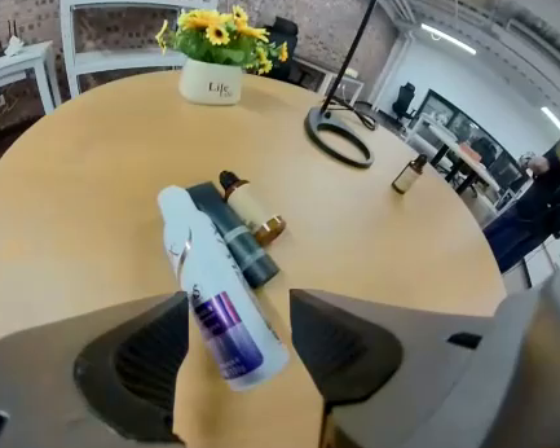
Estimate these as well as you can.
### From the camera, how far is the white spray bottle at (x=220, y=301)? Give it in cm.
10.0cm

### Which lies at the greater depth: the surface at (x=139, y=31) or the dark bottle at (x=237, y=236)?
the surface at (x=139, y=31)

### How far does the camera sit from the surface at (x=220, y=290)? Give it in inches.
4.0in

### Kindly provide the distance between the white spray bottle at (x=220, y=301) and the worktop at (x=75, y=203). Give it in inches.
6.5in

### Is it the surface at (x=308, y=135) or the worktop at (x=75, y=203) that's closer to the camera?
the worktop at (x=75, y=203)

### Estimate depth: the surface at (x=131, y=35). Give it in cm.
86.1cm

